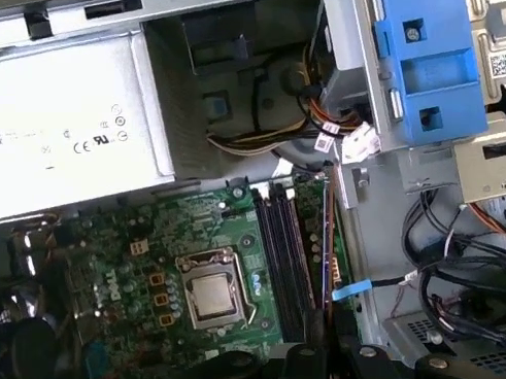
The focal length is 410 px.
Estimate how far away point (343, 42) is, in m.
0.205
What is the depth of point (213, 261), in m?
0.350
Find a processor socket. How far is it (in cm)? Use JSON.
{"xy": [216, 297], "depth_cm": 35.0}
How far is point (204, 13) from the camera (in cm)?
20.0
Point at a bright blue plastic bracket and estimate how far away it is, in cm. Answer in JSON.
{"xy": [425, 32], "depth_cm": 19.7}
